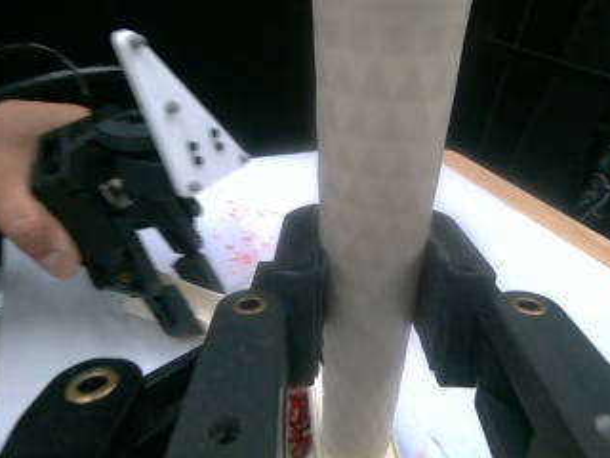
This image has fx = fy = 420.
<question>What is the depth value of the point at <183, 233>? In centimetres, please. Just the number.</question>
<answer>27.4</answer>
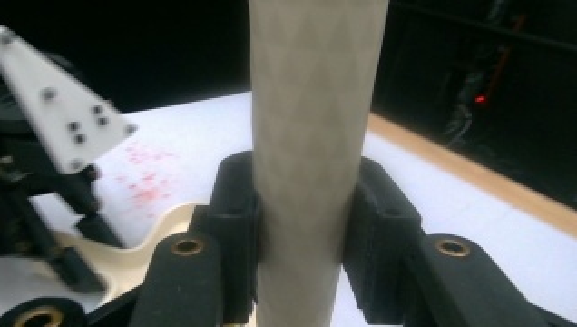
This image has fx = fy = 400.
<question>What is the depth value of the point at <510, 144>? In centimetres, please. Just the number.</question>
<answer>183.6</answer>
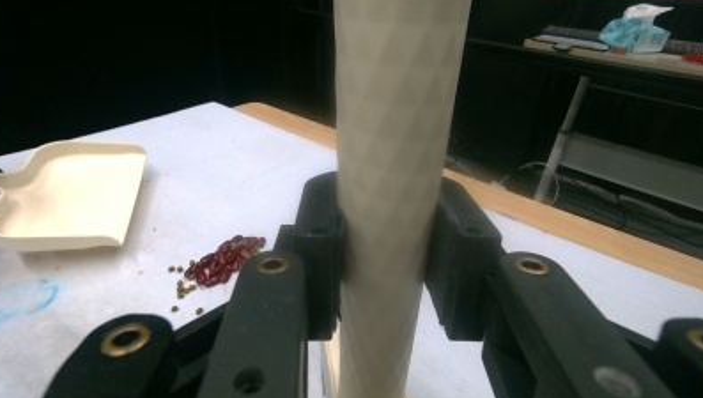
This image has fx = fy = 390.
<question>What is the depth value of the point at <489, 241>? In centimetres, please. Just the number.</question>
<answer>7.5</answer>
